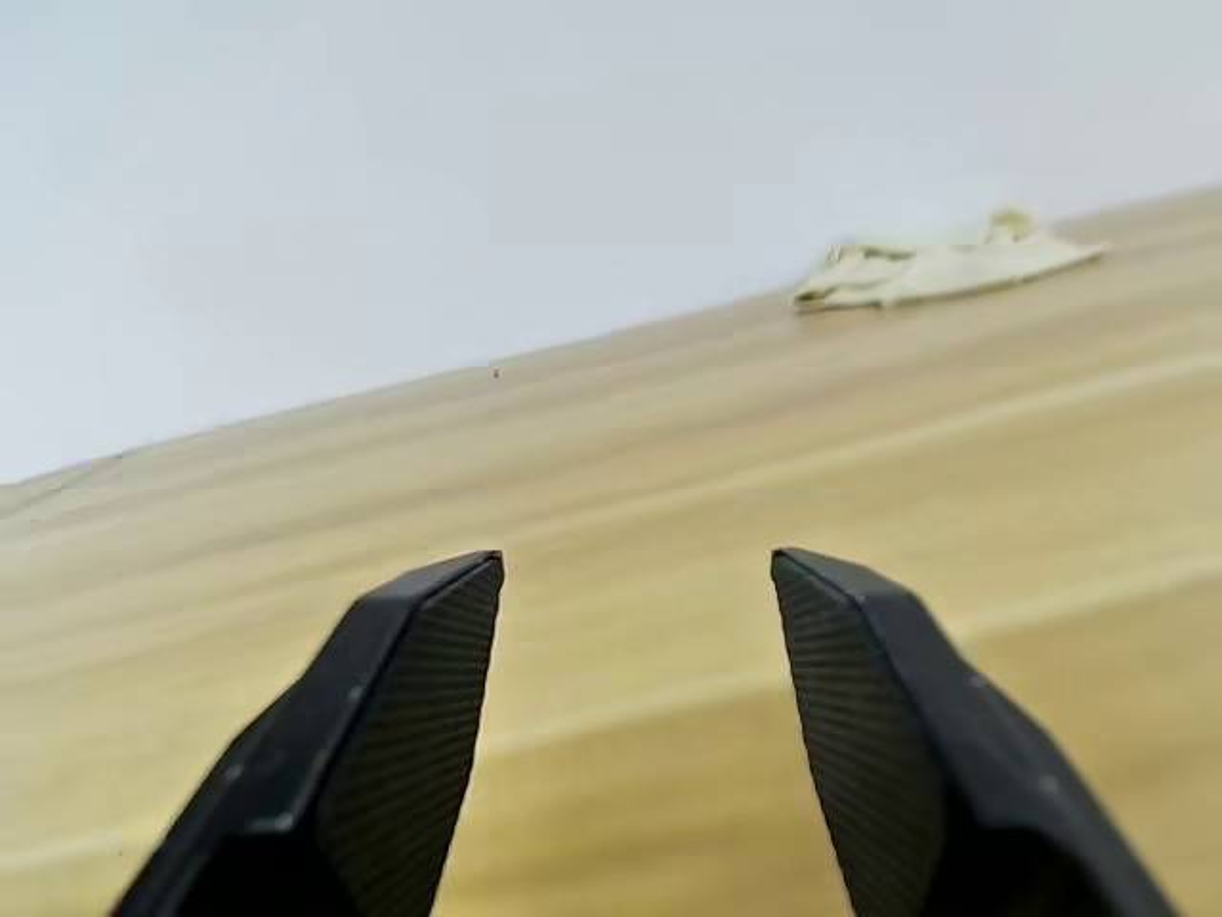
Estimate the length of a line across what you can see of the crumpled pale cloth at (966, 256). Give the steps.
True span ≈ 23.2 cm
Opposite edges: (798, 291), (1059, 237)
Span in pixels = sqrt((1059 - 798)^2 + (291 - 237)^2) = 267 px
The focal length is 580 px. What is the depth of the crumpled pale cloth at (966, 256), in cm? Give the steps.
Depth = focal length * true span / span in pixels = 580 * 23.2 / 267 = 50.4 cm
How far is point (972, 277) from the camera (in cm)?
47.9
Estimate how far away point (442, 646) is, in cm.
7.5
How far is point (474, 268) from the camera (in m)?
0.58
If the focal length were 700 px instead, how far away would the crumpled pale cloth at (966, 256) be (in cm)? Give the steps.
Depth = focal length * true span / span in pixels = 700 * 23.2 / 267 = 60.8 cm
